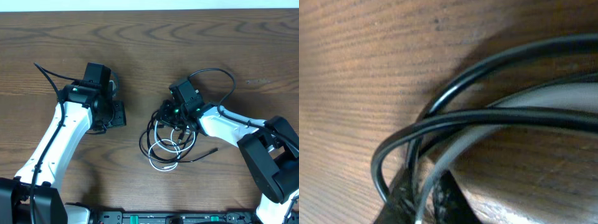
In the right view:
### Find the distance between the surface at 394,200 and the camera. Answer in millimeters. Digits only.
75

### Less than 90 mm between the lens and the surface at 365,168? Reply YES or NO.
NO

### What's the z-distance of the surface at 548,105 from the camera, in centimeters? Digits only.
7.0

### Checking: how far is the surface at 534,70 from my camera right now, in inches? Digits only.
2.8

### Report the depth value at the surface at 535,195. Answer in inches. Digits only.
3.4

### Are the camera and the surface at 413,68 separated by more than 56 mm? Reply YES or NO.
YES

